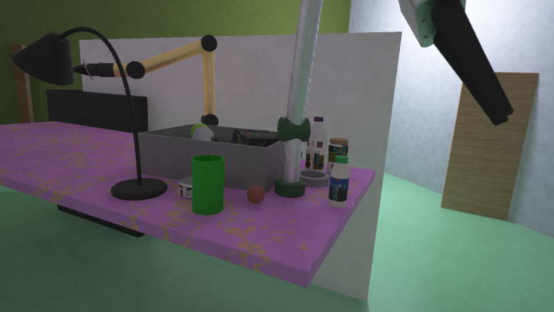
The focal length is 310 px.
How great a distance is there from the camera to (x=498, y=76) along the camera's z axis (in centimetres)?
232.0

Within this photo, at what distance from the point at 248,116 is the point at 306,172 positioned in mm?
654

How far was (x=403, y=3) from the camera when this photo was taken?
31.8 cm

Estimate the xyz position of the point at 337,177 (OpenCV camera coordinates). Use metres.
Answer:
(0.141, 0.049, 0.708)

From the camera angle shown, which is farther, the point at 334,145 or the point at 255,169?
the point at 334,145

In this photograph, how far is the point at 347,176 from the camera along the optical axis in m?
0.712

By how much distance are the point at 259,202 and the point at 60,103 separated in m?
1.896

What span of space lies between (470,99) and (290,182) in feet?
7.501

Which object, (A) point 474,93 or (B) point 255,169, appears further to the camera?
(B) point 255,169

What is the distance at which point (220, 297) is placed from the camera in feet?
4.522

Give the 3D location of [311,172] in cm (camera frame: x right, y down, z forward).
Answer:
(10.6, 5.1, 94.6)

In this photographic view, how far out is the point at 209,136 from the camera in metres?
0.901

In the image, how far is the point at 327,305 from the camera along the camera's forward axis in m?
1.366

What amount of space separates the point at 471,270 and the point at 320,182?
139.6 cm

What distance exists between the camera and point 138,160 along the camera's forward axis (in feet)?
2.408

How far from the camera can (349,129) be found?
1.301 meters

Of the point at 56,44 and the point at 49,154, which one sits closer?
the point at 56,44

